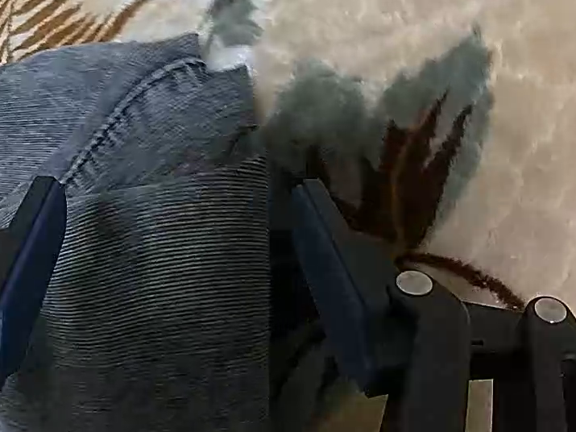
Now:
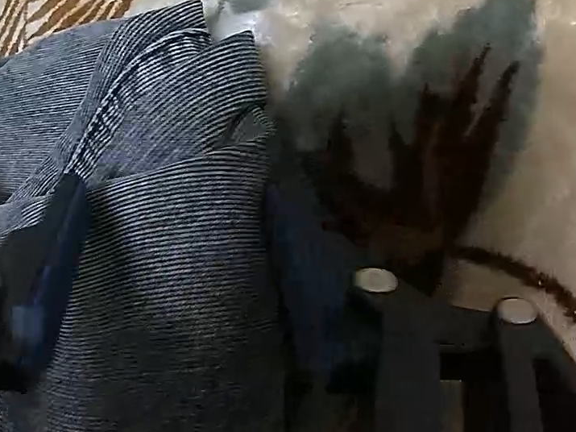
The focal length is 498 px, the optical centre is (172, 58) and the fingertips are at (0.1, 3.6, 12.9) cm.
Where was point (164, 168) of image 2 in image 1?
[175, 180]
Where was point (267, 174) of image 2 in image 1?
[269, 189]
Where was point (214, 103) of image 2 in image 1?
[219, 127]
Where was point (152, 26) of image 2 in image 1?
[157, 54]
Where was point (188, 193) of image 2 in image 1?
[199, 203]
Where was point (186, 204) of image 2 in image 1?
[197, 212]
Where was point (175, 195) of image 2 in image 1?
[186, 204]
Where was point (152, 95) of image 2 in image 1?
[160, 116]
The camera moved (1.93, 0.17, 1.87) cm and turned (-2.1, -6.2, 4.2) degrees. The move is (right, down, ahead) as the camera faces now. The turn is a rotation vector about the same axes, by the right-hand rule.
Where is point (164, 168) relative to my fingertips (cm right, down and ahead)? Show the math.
In image 1: (175, 180)
Lens distortion: small
Without the rotation = (175, 180) rotated by (2.1, 6.2, -4.2) degrees = (237, 159)
Parallax in x = 237 - 164 = 73 px
Pixels from centre = 237 - 172 = 65 px
Depth = (focal length * move right - pixels from centre * move ahead) / parallax = (498 * 1.93 - 65 * 1.87) / 73 = (961.14 - 121.55) / 73 = 839.59 / 73 = 11.5 cm
Right of the camera = (x - centre x) * depth / focal length = (164 - 172) * 11.5 / 498 = -0.2 cm
Down from the camera = (y - centre y) * depth / focal length = (168 - 58) * 11.5 / 498 = 2.5 cm
From the fingertips = (right, down, depth) - fingertips = (-0.2, 2.5, 11.5) - (0.1, 3.6, 12.9) = (-0.3, -1.1, -1.4) cm
Would the fingertips close on that exact spot? maybe
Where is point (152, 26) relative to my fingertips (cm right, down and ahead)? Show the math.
In image 1: (157, 54)
Lens distortion: small
Without the rotation = (157, 54) rotated by (2.1, 6.2, -4.2) degrees = (210, 35)
Parallax in x = 210 - 152 = 58 px
Pixels from centre = 210 - 172 = 38 px
Depth = (focal length * move right - pixels from centre * move ahead) / parallax = (498 * 1.93 - 38 * 1.87) / 58 = (961.14 - 71.06) / 58 = 890.08 / 58 = 15.3 cm
Right of the camera = (x - centre x) * depth / focal length = (152 - 172) * 15.3 / 498 = -0.6 cm
Down from the camera = (y - centre y) * depth / focal length = (26 - 58) * 15.3 / 498 = -1.0 cm
From the fingertips = (right, down, depth) - fingertips = (-0.6, -1.0, 15.3) - (0.1, 3.6, 12.9) = (-0.7, -4.6, 2.4) cm
Would the fingertips close on that exact spot? no
